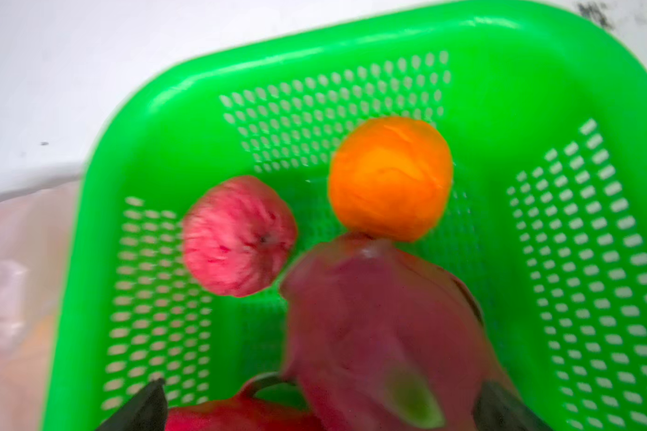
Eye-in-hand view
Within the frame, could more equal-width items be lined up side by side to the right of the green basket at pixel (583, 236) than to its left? no
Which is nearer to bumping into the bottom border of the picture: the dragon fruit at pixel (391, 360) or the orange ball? the dragon fruit
